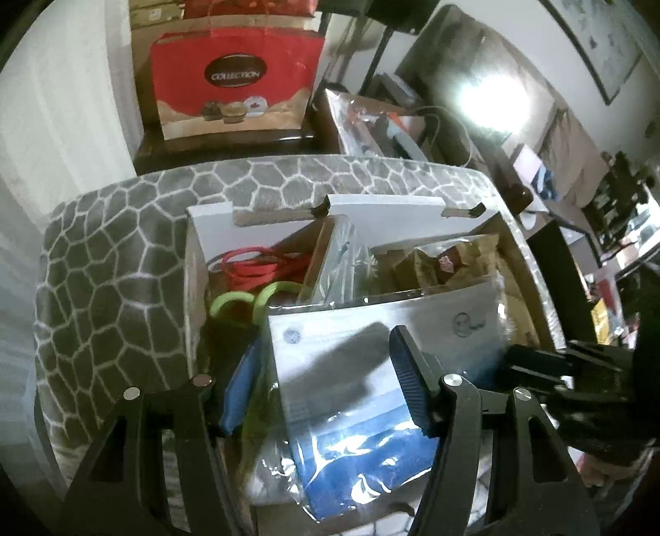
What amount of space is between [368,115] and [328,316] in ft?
1.802

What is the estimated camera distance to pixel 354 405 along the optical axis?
98 millimetres

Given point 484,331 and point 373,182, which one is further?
point 373,182

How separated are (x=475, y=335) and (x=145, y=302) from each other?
227 millimetres

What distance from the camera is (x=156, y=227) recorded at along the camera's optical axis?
160mm

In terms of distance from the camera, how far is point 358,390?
10.0cm

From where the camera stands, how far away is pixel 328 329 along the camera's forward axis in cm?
10.6

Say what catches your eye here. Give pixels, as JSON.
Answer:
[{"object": "blanket", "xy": [111, 264]}, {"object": "open cardboard box", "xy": [194, 264]}]

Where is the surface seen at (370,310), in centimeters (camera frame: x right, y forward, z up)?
(1.8, 11.5, -3.5)

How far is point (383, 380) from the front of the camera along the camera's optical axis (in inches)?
4.14

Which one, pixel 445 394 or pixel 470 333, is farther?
pixel 470 333

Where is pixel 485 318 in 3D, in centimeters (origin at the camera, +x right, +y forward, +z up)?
(10.1, 13.7, -5.4)

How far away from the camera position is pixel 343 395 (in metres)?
0.097

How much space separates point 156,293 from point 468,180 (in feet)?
1.174

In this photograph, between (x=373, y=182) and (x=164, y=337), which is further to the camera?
(x=373, y=182)

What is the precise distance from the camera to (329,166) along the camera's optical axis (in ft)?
0.746

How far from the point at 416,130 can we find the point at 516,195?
0.295m

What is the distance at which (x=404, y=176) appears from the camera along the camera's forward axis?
0.253 meters
